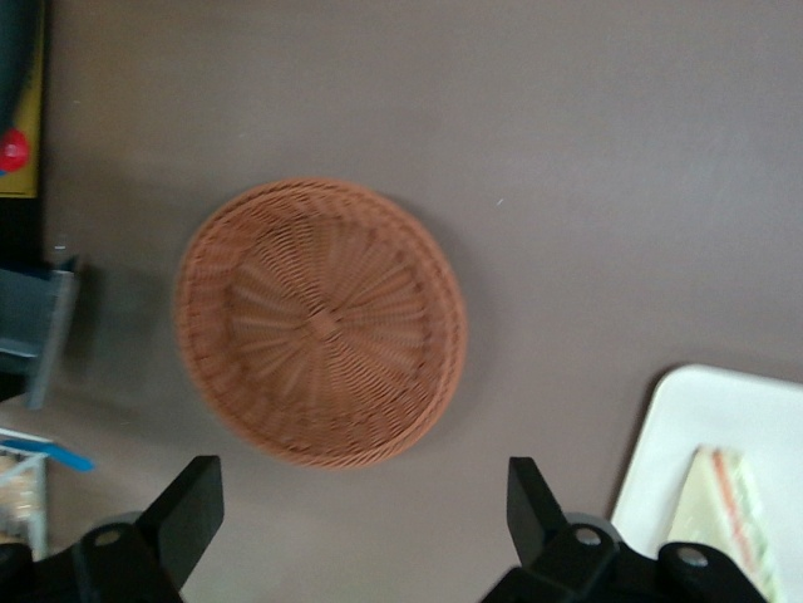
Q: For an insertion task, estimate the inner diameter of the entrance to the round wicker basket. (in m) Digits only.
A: 0.272
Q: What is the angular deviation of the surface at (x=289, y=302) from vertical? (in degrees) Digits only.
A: 89
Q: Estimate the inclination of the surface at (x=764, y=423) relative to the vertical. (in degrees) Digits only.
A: 89
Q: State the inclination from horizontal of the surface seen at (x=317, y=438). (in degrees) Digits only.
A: 50
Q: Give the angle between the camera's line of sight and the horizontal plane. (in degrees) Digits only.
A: 74
